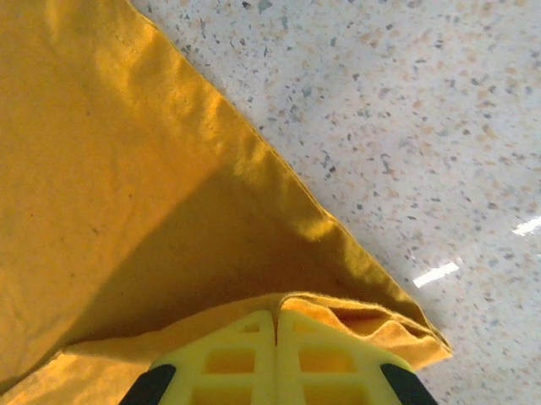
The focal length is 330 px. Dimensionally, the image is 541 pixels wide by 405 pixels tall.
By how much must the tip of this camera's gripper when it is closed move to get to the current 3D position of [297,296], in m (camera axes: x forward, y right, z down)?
(0.008, 0.007, -0.007)

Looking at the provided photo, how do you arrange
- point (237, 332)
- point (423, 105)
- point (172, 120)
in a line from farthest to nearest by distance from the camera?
1. point (172, 120)
2. point (423, 105)
3. point (237, 332)

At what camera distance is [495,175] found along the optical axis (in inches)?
5.01

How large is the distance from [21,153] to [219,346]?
16.4cm

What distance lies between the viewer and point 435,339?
5.90 inches

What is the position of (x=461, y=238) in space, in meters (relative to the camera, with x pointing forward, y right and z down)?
(0.139, 0.080, 0.014)

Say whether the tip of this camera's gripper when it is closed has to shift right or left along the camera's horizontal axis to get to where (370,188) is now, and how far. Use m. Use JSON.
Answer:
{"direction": "right", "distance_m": 0.040}

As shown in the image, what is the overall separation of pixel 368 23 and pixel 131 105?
10.4 cm

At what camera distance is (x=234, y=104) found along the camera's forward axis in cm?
14.0

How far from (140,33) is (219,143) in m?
0.055

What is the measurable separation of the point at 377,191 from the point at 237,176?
61 mm

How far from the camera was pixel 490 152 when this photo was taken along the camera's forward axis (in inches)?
4.91

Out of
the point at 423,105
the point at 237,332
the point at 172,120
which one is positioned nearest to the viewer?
the point at 237,332

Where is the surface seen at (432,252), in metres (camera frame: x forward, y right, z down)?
(0.144, 0.070, 0.020)

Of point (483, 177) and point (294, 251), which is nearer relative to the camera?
point (483, 177)

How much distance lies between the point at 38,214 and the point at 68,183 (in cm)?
3.1

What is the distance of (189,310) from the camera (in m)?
0.181

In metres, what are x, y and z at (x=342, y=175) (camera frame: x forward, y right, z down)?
(0.140, 0.030, -0.013)

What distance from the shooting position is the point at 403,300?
5.84 inches

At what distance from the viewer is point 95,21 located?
5.41 inches

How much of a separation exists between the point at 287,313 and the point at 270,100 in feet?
0.285

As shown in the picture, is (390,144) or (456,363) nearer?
(390,144)

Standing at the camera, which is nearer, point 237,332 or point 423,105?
point 237,332

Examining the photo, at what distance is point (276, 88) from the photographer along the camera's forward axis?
13.4 cm

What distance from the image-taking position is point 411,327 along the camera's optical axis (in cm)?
14.5

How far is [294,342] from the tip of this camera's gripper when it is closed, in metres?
0.023

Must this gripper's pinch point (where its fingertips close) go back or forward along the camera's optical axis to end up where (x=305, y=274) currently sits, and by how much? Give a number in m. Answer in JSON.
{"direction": "forward", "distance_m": 0.063}
